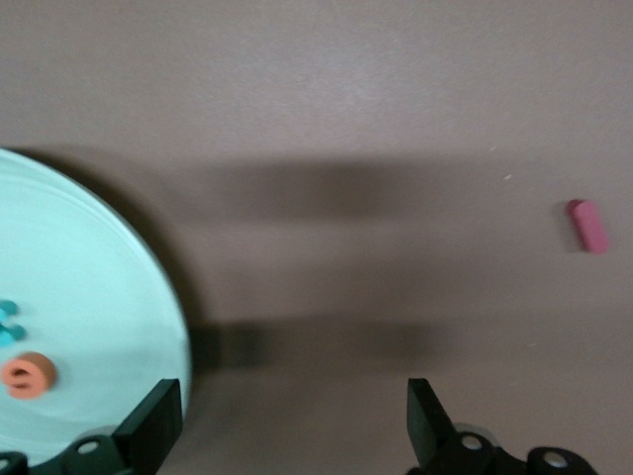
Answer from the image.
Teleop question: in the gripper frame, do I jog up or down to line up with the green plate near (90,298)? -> up
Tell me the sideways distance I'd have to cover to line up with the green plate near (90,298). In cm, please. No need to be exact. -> left: 11 cm
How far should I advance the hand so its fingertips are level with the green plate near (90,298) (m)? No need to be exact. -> 0.03 m
